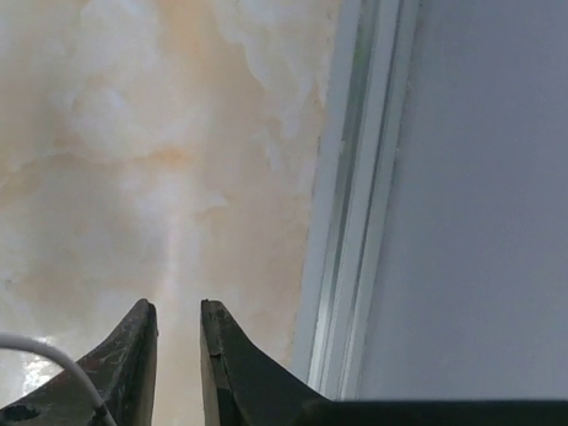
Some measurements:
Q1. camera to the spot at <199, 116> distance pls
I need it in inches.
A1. 6.7 inches

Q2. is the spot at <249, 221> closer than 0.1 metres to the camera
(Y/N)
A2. N

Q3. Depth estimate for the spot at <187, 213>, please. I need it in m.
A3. 0.175 metres

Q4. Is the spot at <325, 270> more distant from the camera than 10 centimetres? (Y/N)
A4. Y

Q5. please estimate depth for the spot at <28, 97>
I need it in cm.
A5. 14.2 centimetres

